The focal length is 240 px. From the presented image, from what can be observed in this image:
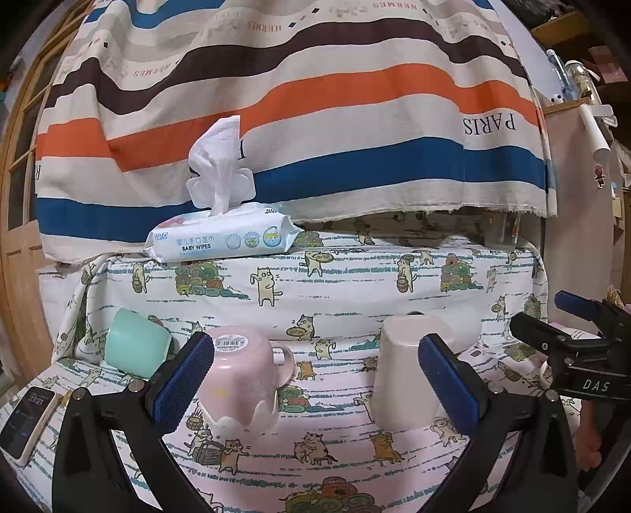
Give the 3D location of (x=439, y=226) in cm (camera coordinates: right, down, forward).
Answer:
(29.3, -8.8, 51.0)

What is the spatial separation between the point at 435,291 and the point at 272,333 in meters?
0.25

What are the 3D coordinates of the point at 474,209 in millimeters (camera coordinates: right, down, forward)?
(423, -142, 527)

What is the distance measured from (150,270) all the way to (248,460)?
284mm

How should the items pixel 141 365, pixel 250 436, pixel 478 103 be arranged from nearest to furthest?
1. pixel 250 436
2. pixel 141 365
3. pixel 478 103

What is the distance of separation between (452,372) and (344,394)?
216 millimetres

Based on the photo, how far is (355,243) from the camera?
0.42 m

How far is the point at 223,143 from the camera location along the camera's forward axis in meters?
0.28

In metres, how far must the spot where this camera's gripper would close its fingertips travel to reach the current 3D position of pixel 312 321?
0.20

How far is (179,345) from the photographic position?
0.32 meters

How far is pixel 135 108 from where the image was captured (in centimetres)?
26.4

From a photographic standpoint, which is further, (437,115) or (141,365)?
(437,115)

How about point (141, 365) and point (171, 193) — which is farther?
point (171, 193)

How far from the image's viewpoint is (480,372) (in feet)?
0.83

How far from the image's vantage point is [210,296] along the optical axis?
315 millimetres

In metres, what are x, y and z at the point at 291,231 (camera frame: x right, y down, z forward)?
(-0.030, -0.043, 0.319)

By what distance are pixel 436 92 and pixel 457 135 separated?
0.264 feet

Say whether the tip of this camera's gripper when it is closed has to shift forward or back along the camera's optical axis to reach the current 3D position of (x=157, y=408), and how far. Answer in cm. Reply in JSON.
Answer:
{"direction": "back", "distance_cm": 7.4}

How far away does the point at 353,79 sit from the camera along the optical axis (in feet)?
1.02

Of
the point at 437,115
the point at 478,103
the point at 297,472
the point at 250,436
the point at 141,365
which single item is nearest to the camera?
the point at 297,472

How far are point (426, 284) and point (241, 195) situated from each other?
0.32 meters

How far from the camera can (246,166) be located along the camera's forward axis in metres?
0.36

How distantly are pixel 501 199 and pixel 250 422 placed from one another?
500mm

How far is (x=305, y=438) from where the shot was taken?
0.620 ft

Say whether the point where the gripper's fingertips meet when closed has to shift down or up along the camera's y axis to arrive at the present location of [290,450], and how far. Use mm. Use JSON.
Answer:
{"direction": "down", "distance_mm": 135}

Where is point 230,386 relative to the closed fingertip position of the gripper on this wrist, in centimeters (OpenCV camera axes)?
(-6.8, 6.6, 4.2)

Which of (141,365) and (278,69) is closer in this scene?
(141,365)
